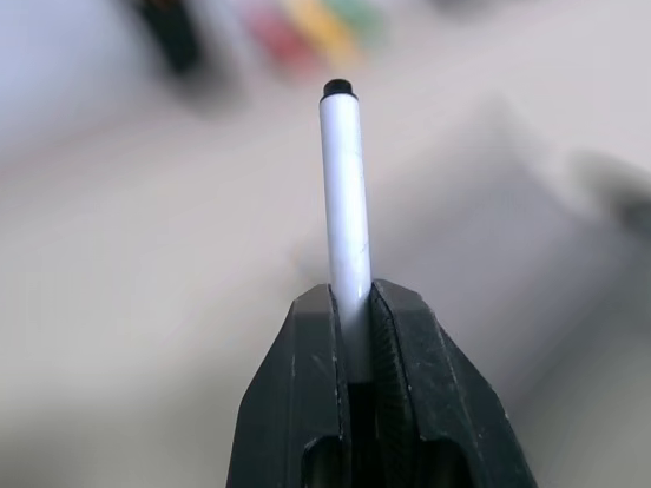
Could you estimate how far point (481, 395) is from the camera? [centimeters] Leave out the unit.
6.4
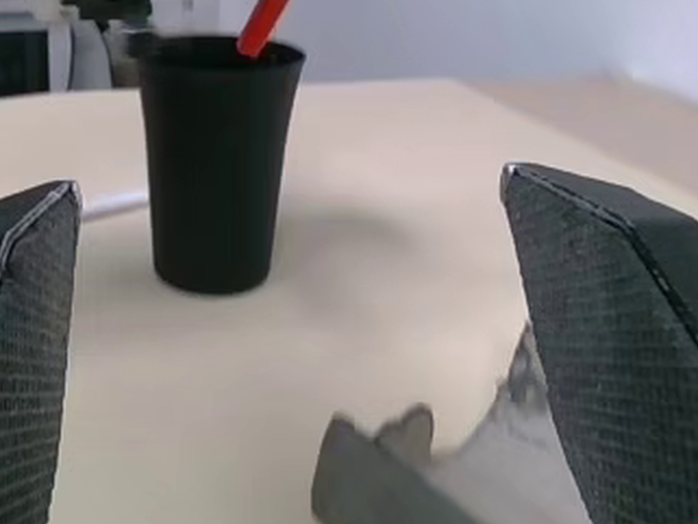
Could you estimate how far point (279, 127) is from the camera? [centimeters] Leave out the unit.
39.9
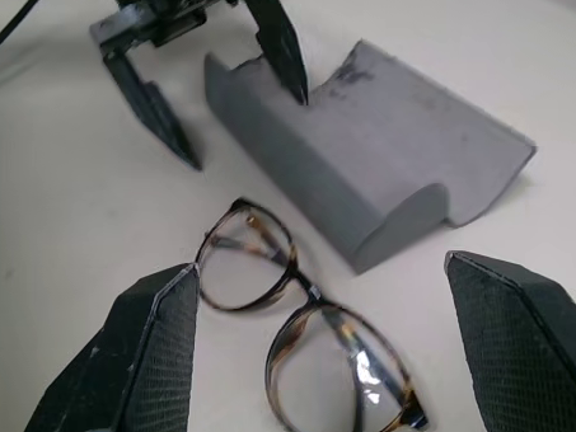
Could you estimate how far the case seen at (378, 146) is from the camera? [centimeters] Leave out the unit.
30.0
